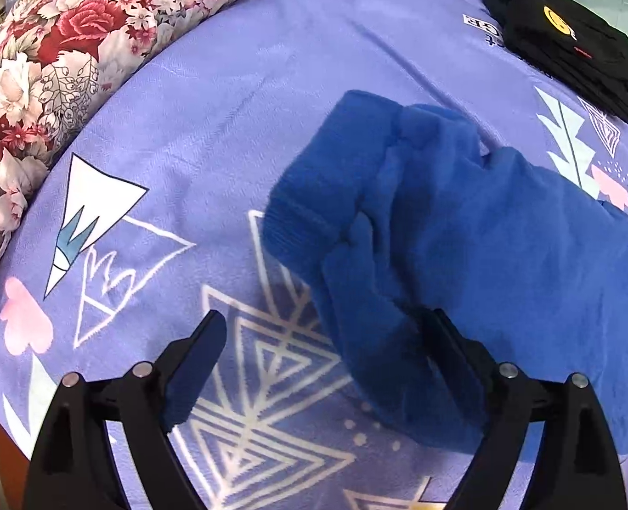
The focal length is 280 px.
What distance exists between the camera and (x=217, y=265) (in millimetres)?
144

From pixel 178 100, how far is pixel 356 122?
0.161m

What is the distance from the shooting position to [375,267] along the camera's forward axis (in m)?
0.108

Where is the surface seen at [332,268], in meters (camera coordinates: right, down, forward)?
(0.007, 0.005, 0.103)

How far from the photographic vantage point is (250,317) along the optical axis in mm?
134

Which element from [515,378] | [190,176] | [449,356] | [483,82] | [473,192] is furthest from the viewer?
[483,82]

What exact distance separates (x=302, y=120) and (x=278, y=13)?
0.178m

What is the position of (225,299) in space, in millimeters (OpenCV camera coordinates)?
(-44, 23, 137)

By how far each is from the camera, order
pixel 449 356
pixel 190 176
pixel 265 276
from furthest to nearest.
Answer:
pixel 190 176 → pixel 265 276 → pixel 449 356

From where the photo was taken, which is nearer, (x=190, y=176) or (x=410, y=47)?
(x=190, y=176)

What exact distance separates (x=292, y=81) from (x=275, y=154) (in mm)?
77

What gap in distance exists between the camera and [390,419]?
3.87 inches

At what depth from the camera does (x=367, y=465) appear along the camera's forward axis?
4.01 inches

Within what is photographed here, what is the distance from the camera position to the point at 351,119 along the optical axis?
11.8 cm

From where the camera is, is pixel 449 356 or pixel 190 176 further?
pixel 190 176

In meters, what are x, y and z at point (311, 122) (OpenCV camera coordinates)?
(-0.002, -0.092, 0.181)

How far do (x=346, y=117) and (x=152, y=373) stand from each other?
0.418ft

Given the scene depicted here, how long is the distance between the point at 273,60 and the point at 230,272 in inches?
7.32

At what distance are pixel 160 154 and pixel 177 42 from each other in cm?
15.2

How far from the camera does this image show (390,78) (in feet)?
0.643

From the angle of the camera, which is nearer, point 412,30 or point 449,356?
point 449,356

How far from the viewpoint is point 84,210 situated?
156mm

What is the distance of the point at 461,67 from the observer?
0.202 metres
